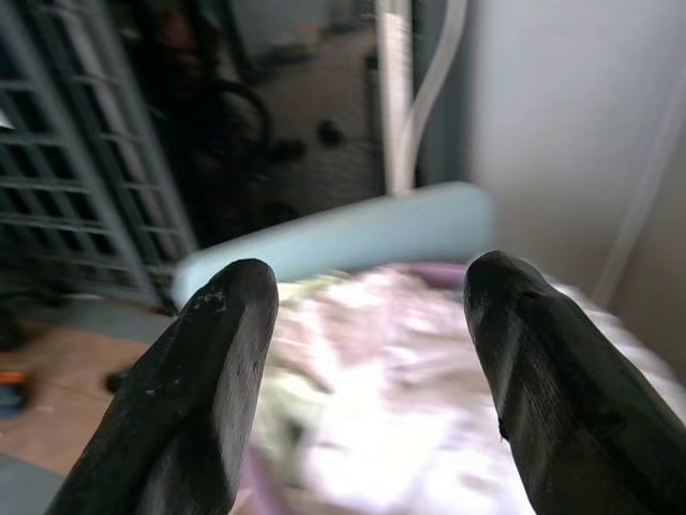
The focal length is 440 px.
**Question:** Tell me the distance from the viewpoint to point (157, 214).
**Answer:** Approximately 105.0 cm

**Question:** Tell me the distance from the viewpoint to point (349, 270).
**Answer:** Approximately 44.9 cm

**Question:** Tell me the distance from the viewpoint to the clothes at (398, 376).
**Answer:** Approximately 31.2 cm

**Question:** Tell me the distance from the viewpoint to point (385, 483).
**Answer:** Approximately 26.5 cm

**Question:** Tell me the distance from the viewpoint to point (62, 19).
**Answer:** Approximately 83.2 cm

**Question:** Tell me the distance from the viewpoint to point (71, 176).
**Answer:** Approximately 101.0 cm

